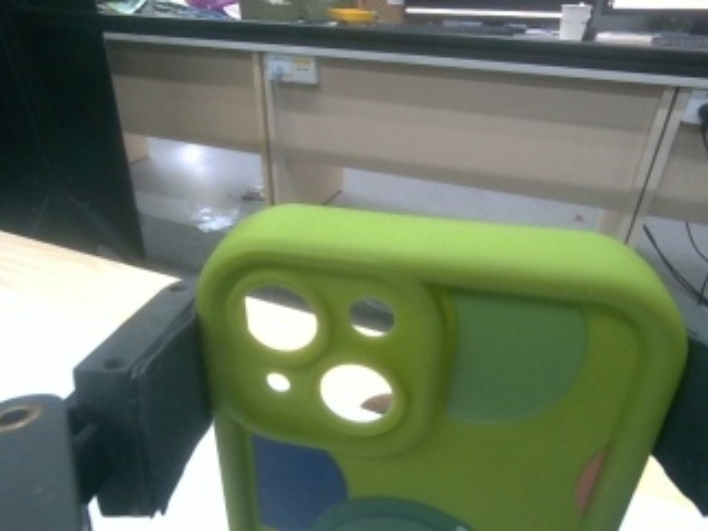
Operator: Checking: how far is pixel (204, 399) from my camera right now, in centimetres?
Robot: 8.6
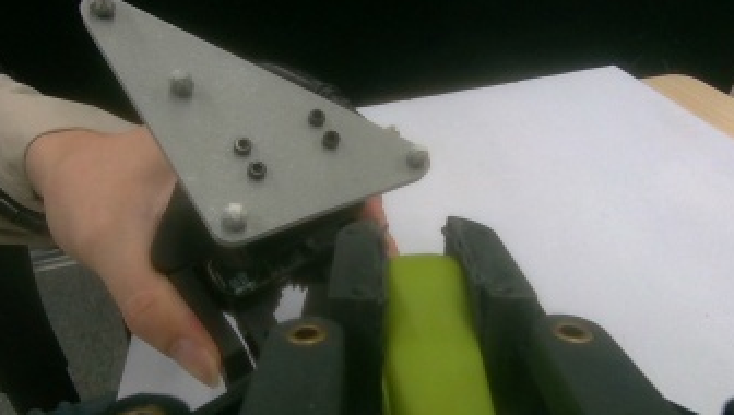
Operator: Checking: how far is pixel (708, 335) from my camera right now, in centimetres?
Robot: 26.3
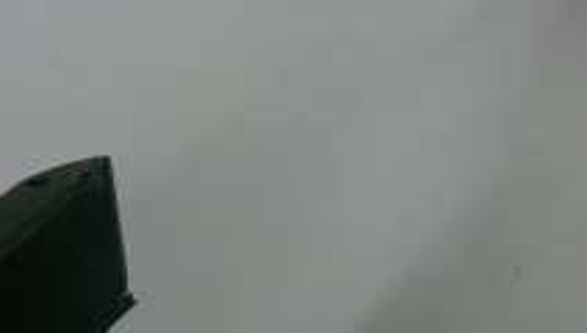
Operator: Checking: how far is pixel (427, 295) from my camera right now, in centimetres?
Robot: 16.4
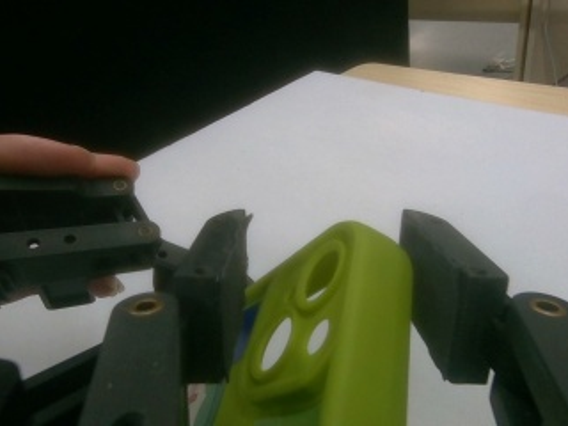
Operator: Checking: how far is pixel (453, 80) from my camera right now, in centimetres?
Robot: 48.1
